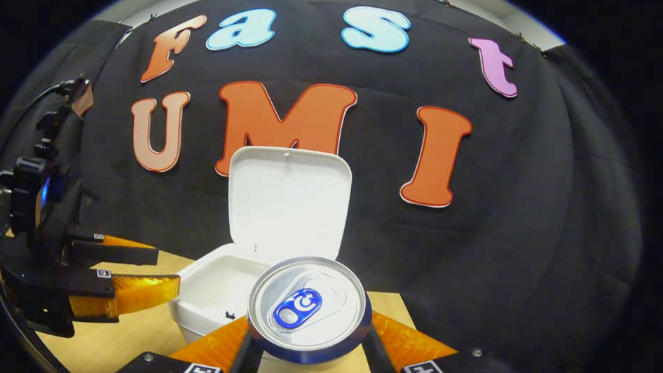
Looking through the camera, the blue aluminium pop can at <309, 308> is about 9.7 cm away.
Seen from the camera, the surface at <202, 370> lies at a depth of 4.6 cm.
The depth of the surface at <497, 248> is 56.3 cm.
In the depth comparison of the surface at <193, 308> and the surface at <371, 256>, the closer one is the surface at <193, 308>.
